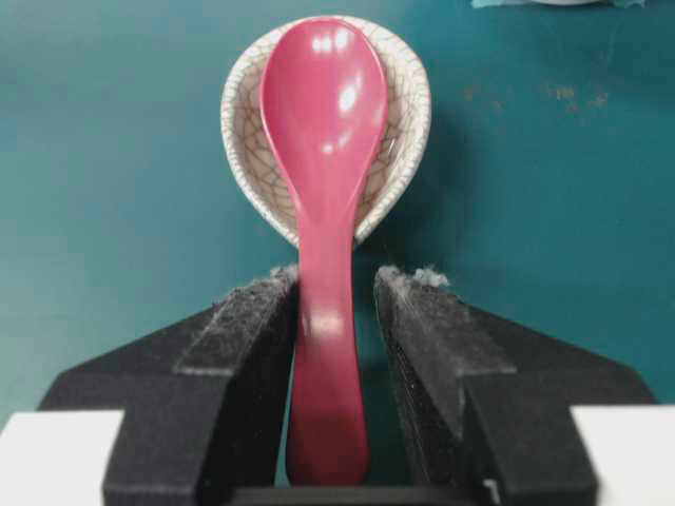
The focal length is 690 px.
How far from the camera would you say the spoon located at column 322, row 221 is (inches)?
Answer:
It's about 6.8in away.
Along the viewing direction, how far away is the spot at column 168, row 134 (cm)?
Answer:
23.2cm, roughly.
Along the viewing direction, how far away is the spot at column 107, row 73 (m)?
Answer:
The camera is 0.251m from the spot at column 107, row 73.
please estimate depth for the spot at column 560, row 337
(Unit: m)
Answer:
Its depth is about 0.185m.
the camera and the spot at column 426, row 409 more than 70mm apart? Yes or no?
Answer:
Yes.
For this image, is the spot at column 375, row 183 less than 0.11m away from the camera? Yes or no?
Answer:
No.
